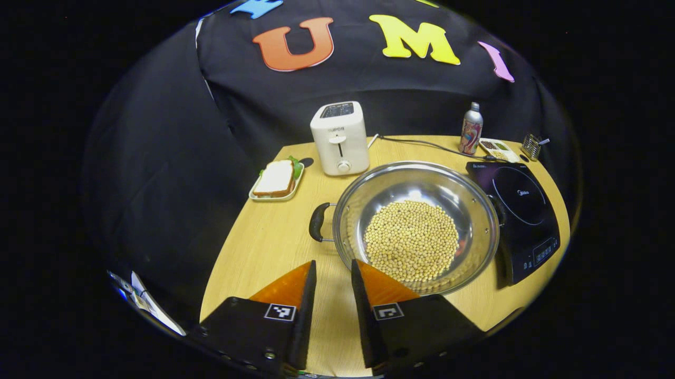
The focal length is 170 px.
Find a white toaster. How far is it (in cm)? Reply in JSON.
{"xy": [338, 127], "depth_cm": 33.7}
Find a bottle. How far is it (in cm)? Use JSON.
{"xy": [472, 125], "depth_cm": 32.7}
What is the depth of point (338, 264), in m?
0.258
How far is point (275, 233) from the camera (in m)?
0.328
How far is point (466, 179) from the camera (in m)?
0.242
